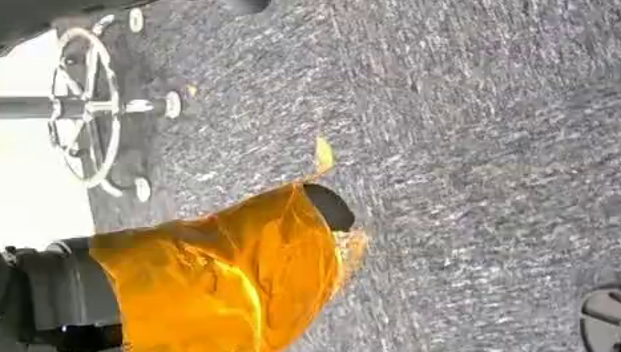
**depth check: the spot at <337, 322> beyond the spot at <125, 129>? True or false?**
false

**Next: the spot at <200, 31> or the spot at <553, 61>, which is closer to the camera?**
the spot at <553, 61>

**distance camera the spot at <166, 198>
Measure in centimeters.**
about 105.0 cm

**I want to know how far the spot at <161, 102> is from the camera. Measure in centimeters.**
about 101.1 cm

**what is distance between the spot at <553, 61> and the spot at <125, 129>
Measure in centimeters.**
about 74.3 cm

**Compute the depth of the spot at <484, 132> in camera coordinates. Measure in centimeters.**
about 65.0 cm

